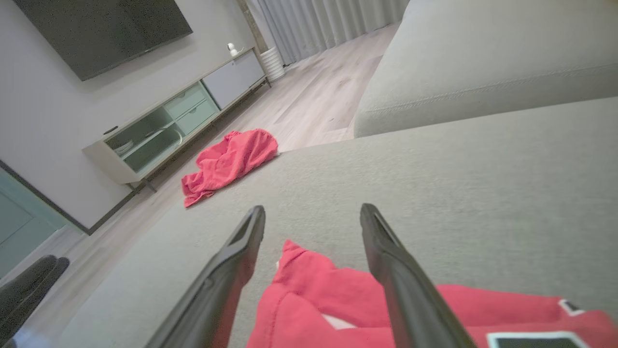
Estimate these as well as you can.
When you look at this photo, can you tell me which of the two, the TV cabinet near 168,125 or the spot at pixel 314,326, is positioned farther away from the camera that took it?
Answer: The TV cabinet near 168,125
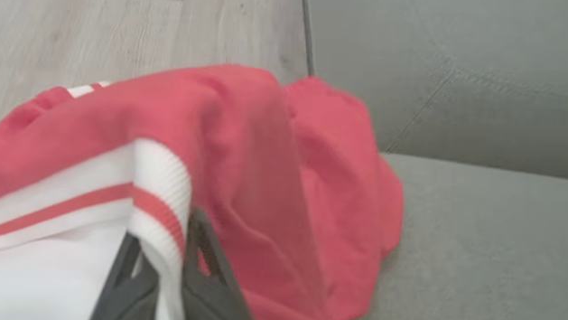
When you look at this photo, can you tell me which of the two, the spot at pixel 277,20 or the spot at pixel 395,84, is positioned farther away from the camera that took it?
Answer: The spot at pixel 277,20
